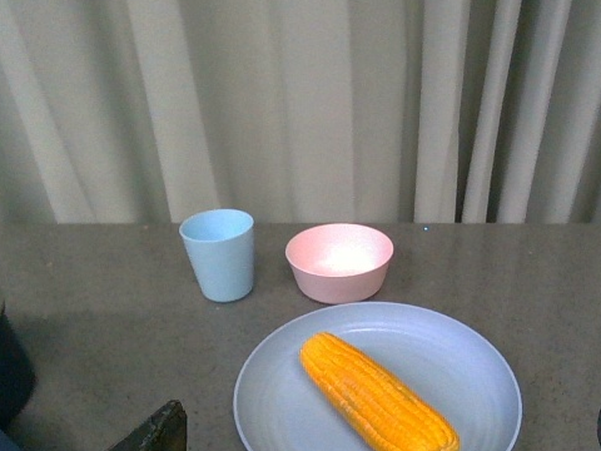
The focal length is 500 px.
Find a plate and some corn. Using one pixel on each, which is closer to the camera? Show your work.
Plate: at (475, 370), depth ≈ 42.6 cm
Corn: at (377, 406), depth ≈ 35.3 cm
Compare the depths: 35.3 < 42.6
Closer: corn
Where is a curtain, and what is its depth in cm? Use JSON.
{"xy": [351, 105], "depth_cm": 59.9}
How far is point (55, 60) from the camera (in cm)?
58.8
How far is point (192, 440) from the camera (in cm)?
38.6
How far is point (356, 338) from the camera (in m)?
0.471
